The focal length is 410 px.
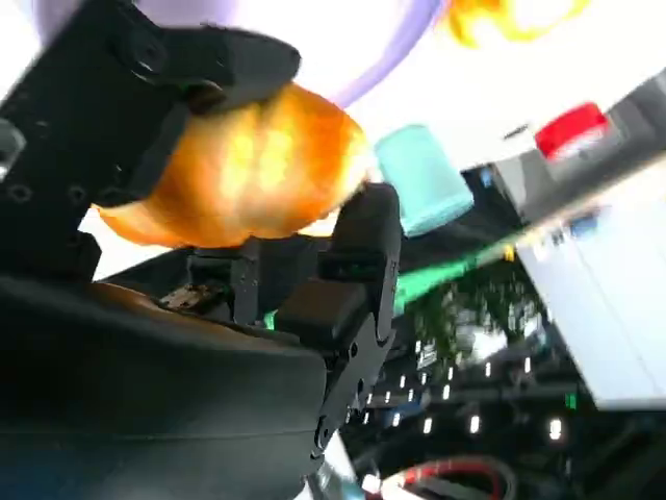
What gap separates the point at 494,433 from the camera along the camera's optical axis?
4172 mm

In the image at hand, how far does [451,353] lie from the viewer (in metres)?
4.07

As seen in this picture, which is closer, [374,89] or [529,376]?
[374,89]

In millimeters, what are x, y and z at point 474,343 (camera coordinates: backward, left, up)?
(-4088, -1410, -901)

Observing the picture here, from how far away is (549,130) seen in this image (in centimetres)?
58.7

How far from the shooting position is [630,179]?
1.48 m

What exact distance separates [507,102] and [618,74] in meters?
0.19

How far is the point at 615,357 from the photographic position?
2.25 metres

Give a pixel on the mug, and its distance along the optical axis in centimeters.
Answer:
(421, 194), 38.8 centimeters

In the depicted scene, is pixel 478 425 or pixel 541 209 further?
pixel 478 425

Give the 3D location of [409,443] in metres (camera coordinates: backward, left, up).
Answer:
(-4.679, -0.874, -2.188)

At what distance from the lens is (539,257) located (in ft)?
7.95

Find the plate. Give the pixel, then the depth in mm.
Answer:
(395, 41), 243 mm

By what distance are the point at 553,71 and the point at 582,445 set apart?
14.150 feet

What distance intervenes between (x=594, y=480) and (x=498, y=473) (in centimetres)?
84.1

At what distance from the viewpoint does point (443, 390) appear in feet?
14.88

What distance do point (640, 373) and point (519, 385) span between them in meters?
2.08

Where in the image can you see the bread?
(239,172)

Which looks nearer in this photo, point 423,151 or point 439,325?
point 423,151

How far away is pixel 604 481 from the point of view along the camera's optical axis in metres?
3.56
